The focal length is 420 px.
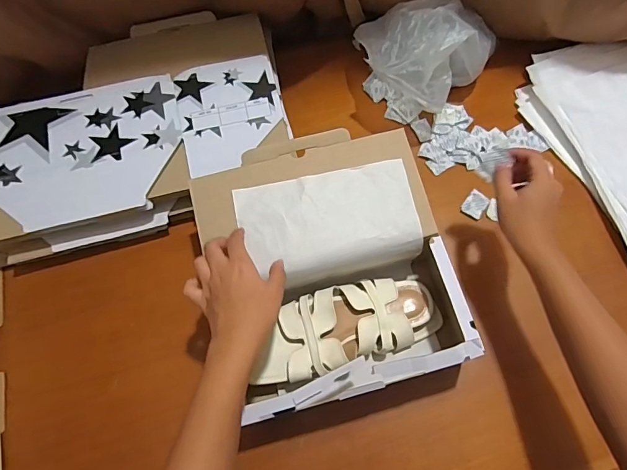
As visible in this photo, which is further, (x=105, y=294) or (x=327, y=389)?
(x=105, y=294)

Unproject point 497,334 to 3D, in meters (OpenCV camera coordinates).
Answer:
(0.253, 0.136, 0.555)

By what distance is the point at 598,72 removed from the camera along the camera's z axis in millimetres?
661

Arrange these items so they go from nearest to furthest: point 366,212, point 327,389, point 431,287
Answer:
point 327,389 → point 366,212 → point 431,287

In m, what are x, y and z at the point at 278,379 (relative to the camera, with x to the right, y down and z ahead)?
(-0.040, 0.172, 0.501)

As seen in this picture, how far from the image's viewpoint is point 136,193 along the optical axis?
0.587 m

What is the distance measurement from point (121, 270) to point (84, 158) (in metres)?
0.162

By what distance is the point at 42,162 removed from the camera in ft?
1.965

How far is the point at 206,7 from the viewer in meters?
0.703

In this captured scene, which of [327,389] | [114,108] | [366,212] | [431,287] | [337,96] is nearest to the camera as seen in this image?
[327,389]

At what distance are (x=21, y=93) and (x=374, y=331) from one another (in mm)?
689

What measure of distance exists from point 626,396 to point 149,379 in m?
0.541

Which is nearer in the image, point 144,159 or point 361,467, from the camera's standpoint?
point 361,467

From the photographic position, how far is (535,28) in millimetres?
652

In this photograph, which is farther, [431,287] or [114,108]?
[114,108]

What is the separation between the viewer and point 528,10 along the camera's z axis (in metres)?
0.625

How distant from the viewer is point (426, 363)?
43.6 centimetres

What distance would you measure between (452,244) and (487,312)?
0.106 m

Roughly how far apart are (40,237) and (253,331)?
1.273 ft

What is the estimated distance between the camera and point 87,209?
0.585 m

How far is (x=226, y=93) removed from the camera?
613mm

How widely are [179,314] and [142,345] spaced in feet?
0.198

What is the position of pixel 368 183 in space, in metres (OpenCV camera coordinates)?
(0.069, -0.064, 0.512)
